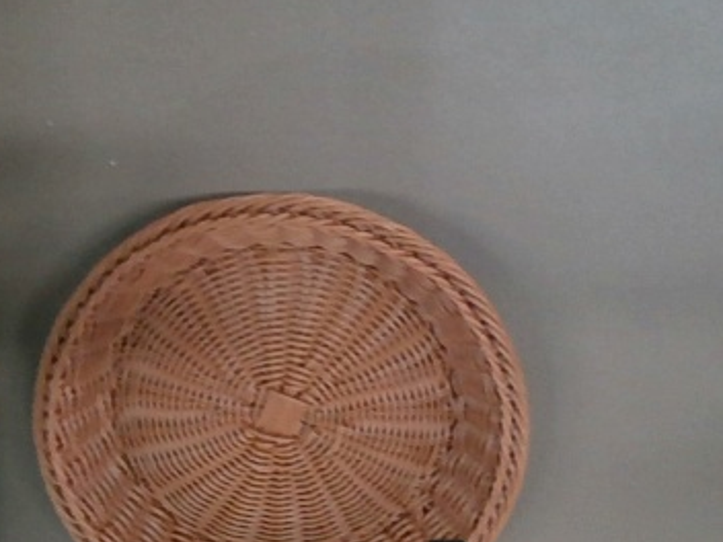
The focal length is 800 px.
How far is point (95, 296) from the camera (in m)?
0.454
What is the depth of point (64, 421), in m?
0.479
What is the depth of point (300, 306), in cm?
49.0
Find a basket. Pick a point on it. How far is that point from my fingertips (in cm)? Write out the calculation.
Where the fingertips would meet: at (246, 536), depth ≈ 16.3 cm
Basket: at (284, 403), depth ≈ 50.5 cm
Ahead = object depth - fingertip depth = 50.5 - 16.3 = 34.2 cm
Right of the fingertips ≈ -0.1 cm
Down from the fingertips ≈ 2.5 cm
Total distance = √(ahead² + right² + down²) = √(34.2² + (-0.1)² + 2.5²) = 34.3 cm
